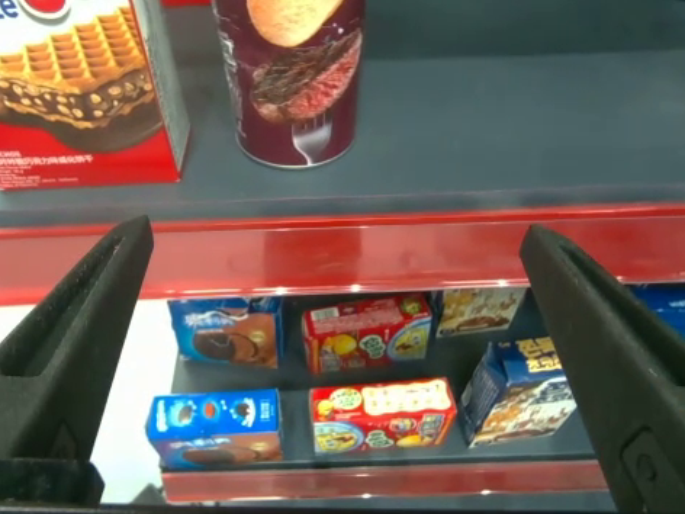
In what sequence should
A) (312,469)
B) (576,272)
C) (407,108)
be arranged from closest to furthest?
1. (576,272)
2. (407,108)
3. (312,469)

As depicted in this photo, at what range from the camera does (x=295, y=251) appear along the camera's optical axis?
0.713ft

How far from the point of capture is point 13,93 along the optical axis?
0.17m

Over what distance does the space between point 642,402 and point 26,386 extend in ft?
0.34

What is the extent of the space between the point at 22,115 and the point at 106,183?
4.3 centimetres

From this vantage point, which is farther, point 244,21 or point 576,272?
point 244,21

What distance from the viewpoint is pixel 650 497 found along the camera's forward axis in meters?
0.08

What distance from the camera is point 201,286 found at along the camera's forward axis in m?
0.22

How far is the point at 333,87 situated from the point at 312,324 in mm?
322

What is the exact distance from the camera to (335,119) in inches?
8.61

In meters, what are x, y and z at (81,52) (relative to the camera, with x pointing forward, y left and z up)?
(0.167, 0.096, 0.075)

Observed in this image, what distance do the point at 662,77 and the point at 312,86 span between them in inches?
9.23

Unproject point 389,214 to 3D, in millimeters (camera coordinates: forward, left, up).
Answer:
(224, -21, 20)

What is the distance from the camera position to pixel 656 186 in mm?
241

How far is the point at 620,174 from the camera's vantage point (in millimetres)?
245

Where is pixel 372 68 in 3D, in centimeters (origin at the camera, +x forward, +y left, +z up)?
(29.7, -1.8, 11.6)

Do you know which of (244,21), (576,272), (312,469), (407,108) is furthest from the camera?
(312,469)

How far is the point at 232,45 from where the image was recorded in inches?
7.49

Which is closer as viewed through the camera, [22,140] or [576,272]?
[576,272]

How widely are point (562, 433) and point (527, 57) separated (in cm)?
39.2

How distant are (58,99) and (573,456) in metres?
0.55

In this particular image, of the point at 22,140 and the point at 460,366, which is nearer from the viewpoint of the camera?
the point at 22,140

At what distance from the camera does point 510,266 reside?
0.23 m
